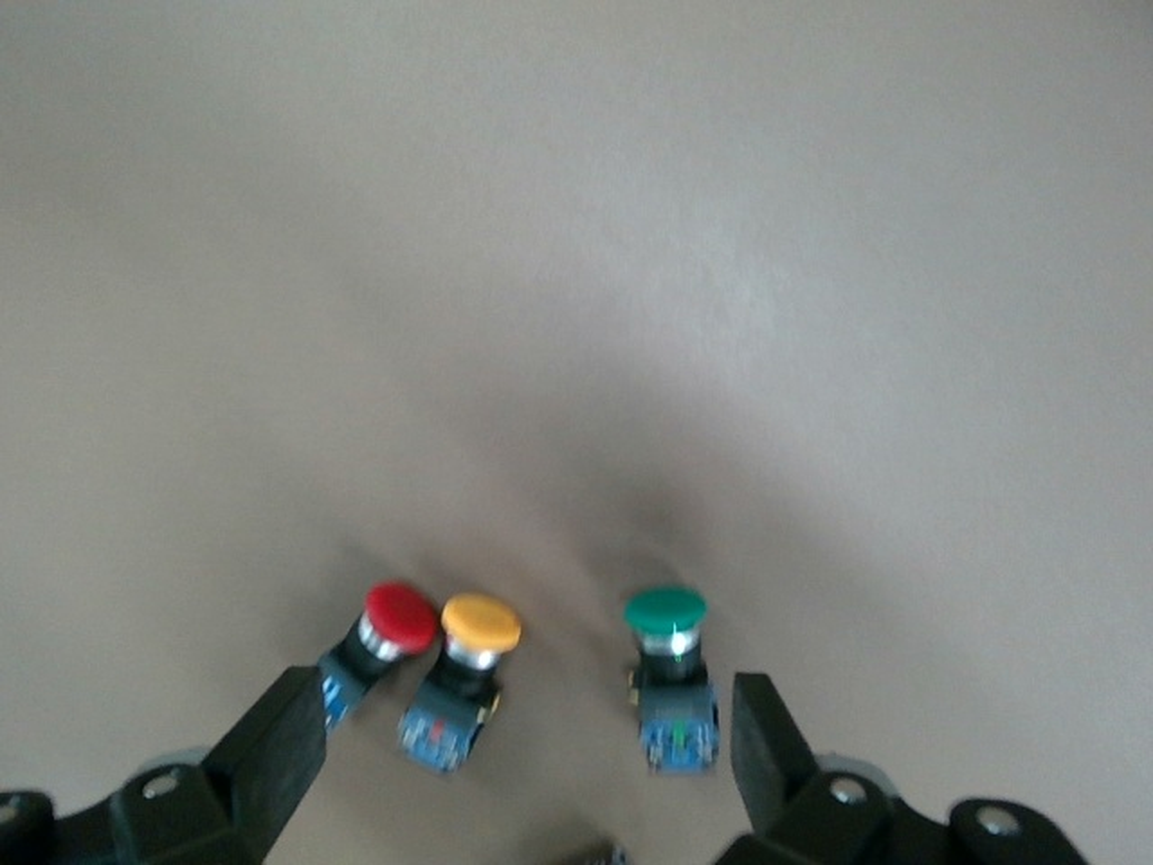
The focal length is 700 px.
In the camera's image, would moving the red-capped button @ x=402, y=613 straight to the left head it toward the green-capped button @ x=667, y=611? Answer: No
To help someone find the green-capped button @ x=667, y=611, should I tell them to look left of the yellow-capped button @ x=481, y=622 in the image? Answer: No
